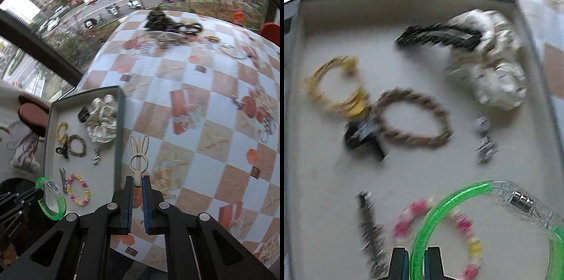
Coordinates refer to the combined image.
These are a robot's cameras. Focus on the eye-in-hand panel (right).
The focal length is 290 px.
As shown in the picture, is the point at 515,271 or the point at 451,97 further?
the point at 451,97

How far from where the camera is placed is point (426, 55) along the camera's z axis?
26.4 centimetres

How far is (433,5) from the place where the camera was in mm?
265

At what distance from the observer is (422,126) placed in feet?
0.79

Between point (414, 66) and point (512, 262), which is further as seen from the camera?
point (414, 66)

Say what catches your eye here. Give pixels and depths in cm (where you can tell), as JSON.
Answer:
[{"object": "yellow coil bracelet", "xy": [336, 89]}, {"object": "shallow grey tray", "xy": [300, 103], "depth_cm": 23.5}, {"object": "rope bracelet", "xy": [414, 117]}, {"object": "green translucent bangle", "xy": [557, 260]}, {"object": "white scrunchie", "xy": [486, 60], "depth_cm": 24.5}]

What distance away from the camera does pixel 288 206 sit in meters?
0.18

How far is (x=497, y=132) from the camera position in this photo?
0.821 feet

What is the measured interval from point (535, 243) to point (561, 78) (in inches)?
6.90

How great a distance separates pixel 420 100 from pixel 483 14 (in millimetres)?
99

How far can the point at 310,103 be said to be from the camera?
0.24 metres

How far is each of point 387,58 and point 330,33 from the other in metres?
0.06

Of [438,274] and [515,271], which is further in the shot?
[515,271]

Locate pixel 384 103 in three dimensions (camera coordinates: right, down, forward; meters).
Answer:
(-0.032, -0.030, 0.242)

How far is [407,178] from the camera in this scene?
226 mm

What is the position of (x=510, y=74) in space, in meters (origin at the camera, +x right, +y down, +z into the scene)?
(0.076, -0.059, 0.246)

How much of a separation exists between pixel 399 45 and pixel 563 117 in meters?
0.17

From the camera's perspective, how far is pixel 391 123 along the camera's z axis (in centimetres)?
23.8
